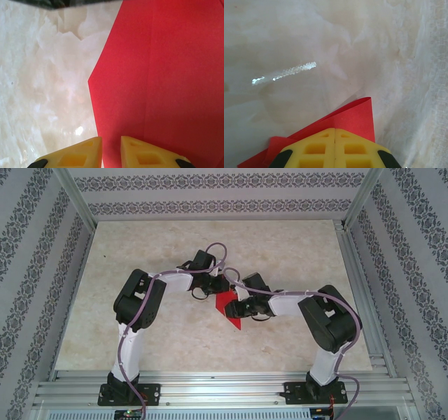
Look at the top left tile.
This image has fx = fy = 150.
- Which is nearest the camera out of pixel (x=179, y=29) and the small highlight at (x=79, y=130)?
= pixel (x=179, y=29)
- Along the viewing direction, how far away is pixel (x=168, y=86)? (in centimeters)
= 8.0
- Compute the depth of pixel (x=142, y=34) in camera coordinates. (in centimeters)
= 8.9
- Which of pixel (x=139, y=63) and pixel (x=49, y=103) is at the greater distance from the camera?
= pixel (x=49, y=103)
